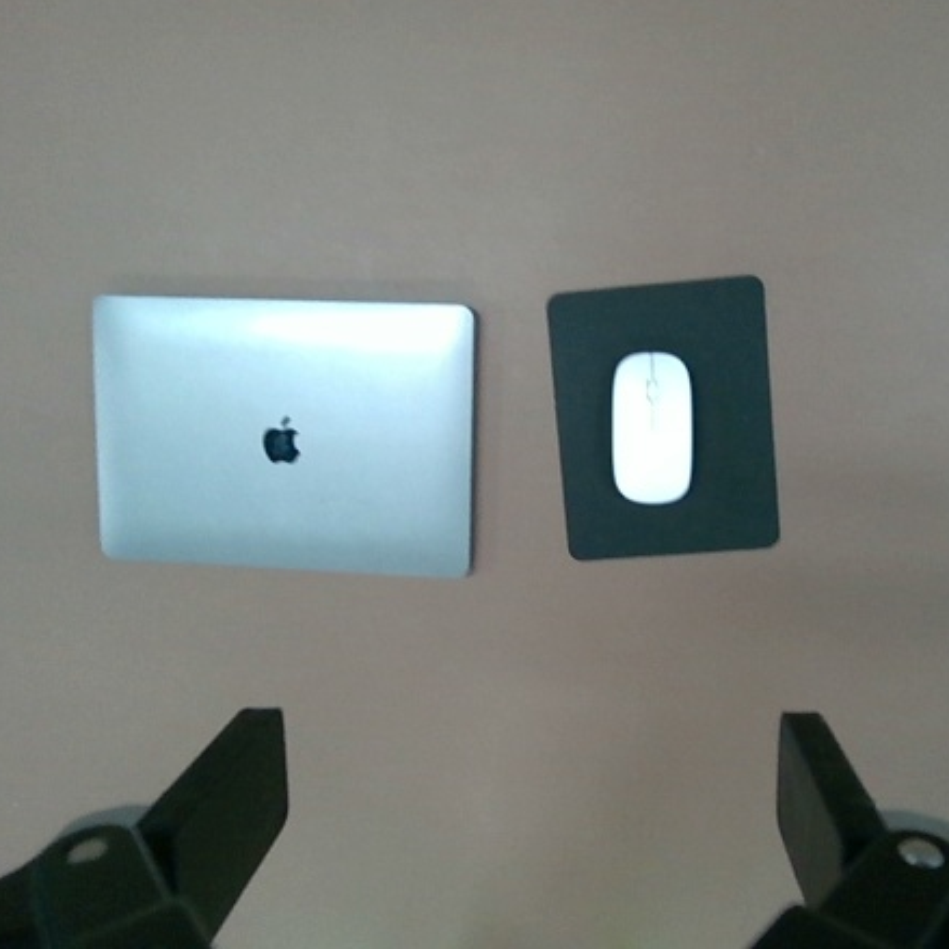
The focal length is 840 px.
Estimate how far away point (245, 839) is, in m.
0.136
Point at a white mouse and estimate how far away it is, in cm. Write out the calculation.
Pixel: (651, 388)
Edge pixels: (652, 353), (652, 504)
Size in pixels = 504 - 353 = 151 px
True size: about 11.4 cm
Distance from the camera = focal length * true size / size in pixels = 840 * 11.4 / 151 = 63.4 cm
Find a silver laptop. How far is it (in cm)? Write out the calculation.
Pixel: (277, 431)
Edge pixels: (97, 431), (471, 440)
Size in pixels = sqrt((471 - 97)^2 + (440 - 431)^2) = 374 px
True size: about 30.4 cm
Distance from the camera = focal length * true size / size in pixels = 840 * 30.4 / 374 = 68.3 cm
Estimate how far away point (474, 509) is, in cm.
66.3
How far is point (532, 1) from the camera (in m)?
0.620
